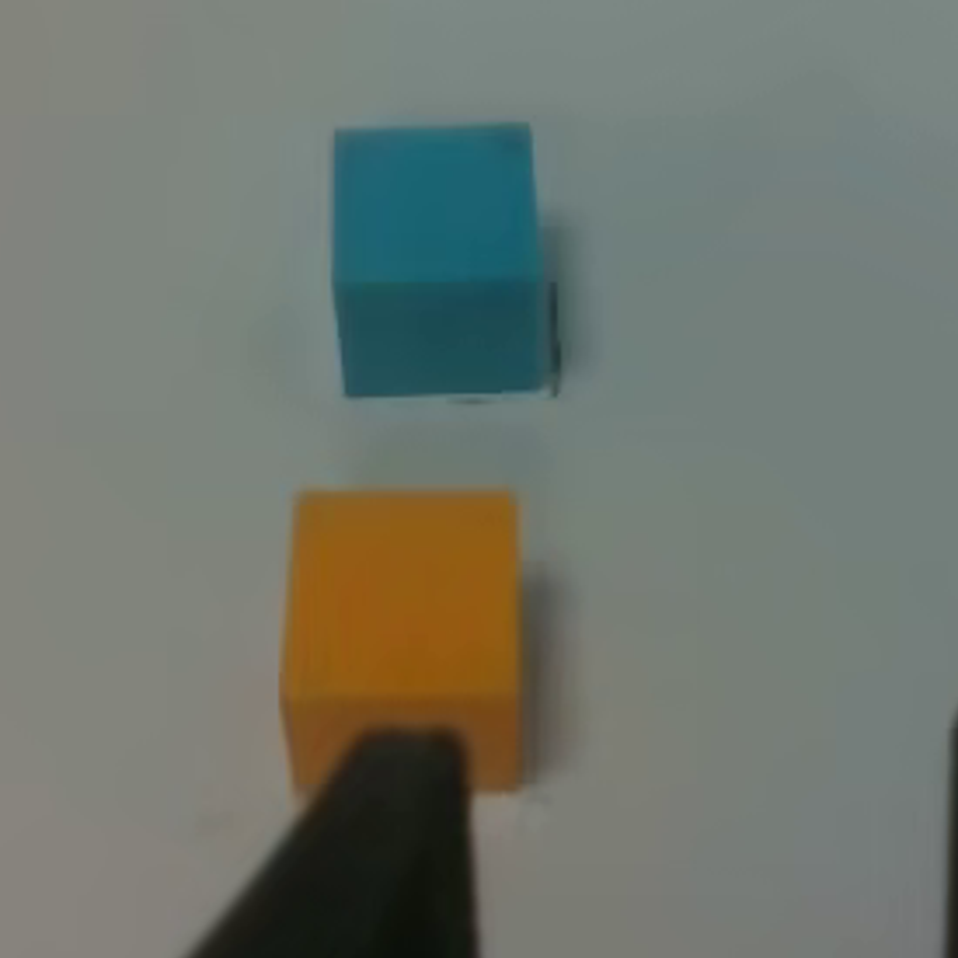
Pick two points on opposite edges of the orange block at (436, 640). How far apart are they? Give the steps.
Physical size ~ 4.0 cm
Edges: (282, 643), (523, 639)
Size in the image = sqrt((523 - 282)**2 + (643 - 639)**2) = 241 px
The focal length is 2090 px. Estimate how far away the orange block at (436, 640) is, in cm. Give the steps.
Depth = focal length * physical size / size in the image = 2090 * 4.0 / 241 = 34.7 cm
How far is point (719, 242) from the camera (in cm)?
46.1
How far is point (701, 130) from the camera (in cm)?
48.2
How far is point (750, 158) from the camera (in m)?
0.48
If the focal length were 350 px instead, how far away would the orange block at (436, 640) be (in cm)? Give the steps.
Depth = focal length * physical size / size in the image = 350 * 4.0 / 241 = 5.8 cm
